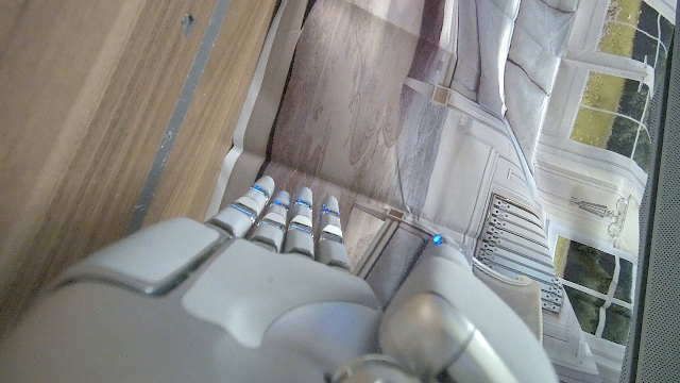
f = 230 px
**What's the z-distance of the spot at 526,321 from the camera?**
About 39 centimeters.

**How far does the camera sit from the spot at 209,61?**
About 23 centimeters.

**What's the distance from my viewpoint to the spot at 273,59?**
About 34 centimeters.

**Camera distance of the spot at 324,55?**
About 34 centimeters.

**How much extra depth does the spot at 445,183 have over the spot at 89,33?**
About 24 centimeters.

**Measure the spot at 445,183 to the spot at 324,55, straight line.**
About 25 centimeters.

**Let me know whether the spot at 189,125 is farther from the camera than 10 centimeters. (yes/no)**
Yes.

